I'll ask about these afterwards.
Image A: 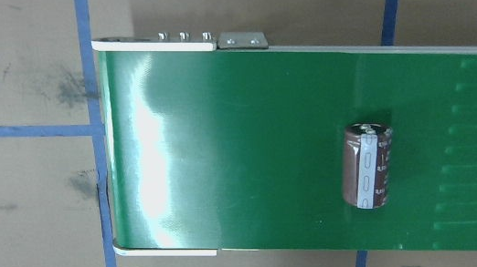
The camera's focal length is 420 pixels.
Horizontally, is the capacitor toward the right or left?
Right
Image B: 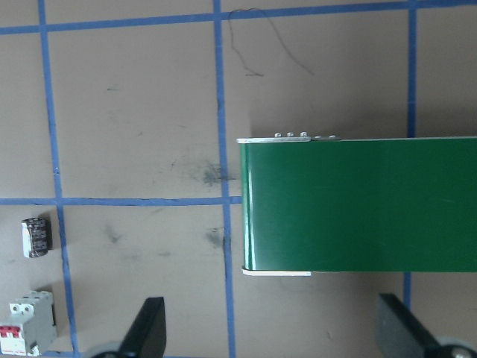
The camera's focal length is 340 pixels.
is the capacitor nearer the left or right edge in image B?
Left
